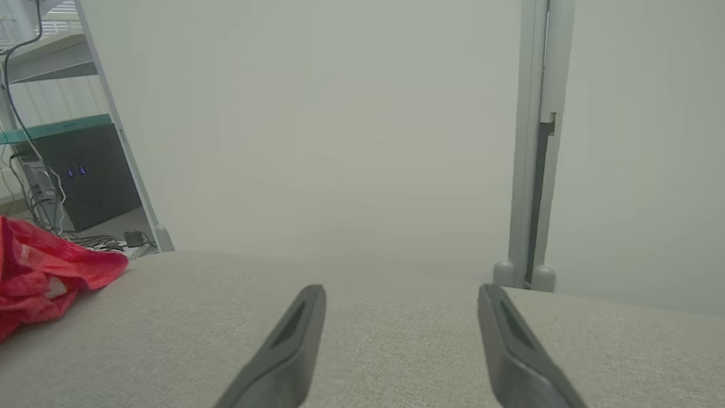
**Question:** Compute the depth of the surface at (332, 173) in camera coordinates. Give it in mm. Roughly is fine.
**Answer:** Approximately 803 millimeters

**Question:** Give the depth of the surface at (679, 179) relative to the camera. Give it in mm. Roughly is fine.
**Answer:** Approximately 519 millimeters

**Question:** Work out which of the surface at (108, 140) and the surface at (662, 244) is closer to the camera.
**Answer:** The surface at (662, 244)

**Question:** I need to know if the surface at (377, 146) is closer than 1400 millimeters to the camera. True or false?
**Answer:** True

